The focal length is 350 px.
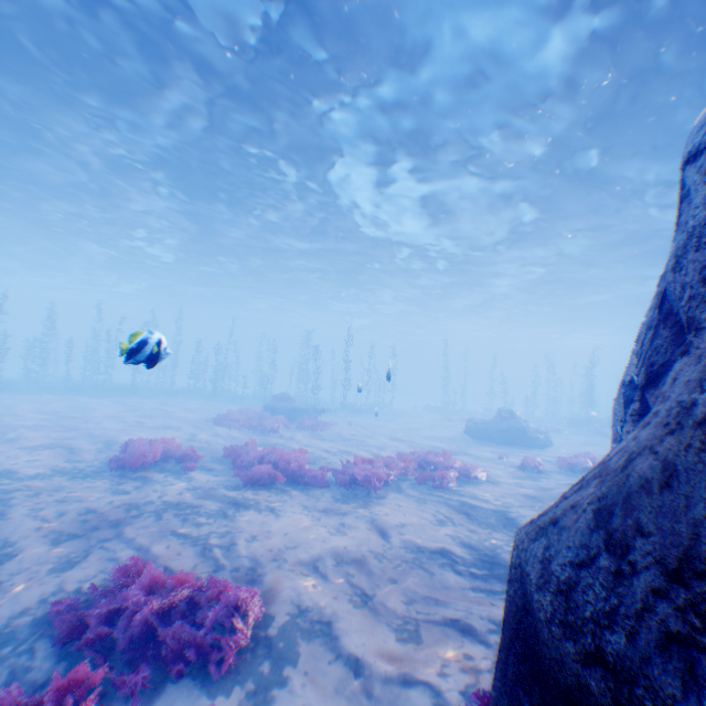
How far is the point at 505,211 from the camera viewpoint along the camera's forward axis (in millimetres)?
18859

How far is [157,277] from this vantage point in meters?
40.5

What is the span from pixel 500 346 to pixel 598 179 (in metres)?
65.3

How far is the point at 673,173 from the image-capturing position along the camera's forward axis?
48.0ft

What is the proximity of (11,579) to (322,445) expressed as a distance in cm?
1149

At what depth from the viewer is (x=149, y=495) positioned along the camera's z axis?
827cm

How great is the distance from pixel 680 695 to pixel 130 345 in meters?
5.78

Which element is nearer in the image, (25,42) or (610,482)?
(610,482)

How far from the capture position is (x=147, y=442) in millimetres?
10391

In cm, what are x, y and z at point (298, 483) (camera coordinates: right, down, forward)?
(-157, 375, 1012)

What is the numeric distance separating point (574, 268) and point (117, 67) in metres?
28.6

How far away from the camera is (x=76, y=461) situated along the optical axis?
34.1 ft

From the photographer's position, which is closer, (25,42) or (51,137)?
(25,42)

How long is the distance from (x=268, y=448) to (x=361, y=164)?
1275cm

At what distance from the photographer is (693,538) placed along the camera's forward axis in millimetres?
1731

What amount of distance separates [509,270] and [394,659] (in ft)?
94.2

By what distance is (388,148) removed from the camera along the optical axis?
14594mm

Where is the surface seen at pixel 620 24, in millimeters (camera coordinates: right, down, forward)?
(6844, -8396, 9031)

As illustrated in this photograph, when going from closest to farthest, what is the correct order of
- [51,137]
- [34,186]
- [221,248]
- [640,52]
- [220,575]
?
[220,575], [640,52], [51,137], [34,186], [221,248]

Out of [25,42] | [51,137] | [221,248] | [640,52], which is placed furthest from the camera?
[221,248]

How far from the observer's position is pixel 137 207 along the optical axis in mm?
22422

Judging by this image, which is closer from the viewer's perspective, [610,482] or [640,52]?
[610,482]

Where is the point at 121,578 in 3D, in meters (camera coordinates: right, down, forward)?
(-3.19, 3.11, 4.87)
